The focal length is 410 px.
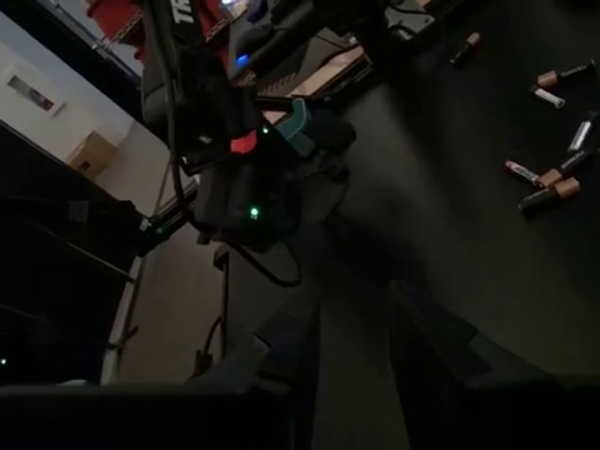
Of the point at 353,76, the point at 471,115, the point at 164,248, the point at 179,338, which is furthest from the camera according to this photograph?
the point at 164,248

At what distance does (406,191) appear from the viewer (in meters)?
0.475

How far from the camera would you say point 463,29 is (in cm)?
58.2

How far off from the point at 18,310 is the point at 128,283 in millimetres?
751

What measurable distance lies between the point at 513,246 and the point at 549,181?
2.57 inches

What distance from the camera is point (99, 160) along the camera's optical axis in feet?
15.808

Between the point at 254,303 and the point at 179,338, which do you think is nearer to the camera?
the point at 254,303

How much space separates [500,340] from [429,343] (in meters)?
0.290

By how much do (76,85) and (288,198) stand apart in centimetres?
559.6

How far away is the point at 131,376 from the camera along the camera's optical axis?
2276 millimetres

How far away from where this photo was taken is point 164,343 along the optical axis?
7.344ft

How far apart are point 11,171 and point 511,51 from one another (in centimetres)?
293.6

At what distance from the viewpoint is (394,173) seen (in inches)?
19.98

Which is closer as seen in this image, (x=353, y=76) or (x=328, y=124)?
(x=328, y=124)

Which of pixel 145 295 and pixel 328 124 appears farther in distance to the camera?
pixel 145 295

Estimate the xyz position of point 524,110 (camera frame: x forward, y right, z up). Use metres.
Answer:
(0.429, 0.241, 0.123)

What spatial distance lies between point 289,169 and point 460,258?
194 millimetres

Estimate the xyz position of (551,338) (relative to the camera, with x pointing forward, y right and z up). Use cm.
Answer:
(29.5, 18.7, -8.4)

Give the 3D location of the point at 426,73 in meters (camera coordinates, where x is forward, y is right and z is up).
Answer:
(0.579, 0.182, 0.218)

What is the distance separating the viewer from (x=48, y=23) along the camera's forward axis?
571 mm

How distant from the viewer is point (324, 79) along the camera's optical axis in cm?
77.5

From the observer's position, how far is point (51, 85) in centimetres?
487.1

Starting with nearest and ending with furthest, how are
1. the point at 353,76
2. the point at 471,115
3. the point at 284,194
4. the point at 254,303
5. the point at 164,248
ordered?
the point at 284,194 → the point at 471,115 → the point at 254,303 → the point at 353,76 → the point at 164,248
